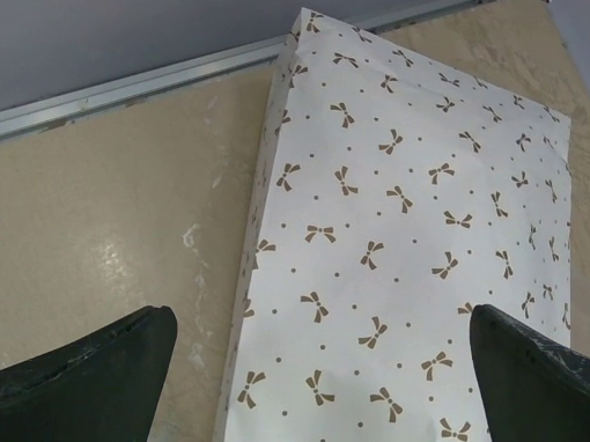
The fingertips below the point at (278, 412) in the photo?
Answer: no
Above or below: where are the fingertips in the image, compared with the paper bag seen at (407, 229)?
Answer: below
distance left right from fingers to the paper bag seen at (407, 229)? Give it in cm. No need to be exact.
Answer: right 4 centimetres
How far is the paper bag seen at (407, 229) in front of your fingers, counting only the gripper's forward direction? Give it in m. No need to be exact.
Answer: about 0.11 metres
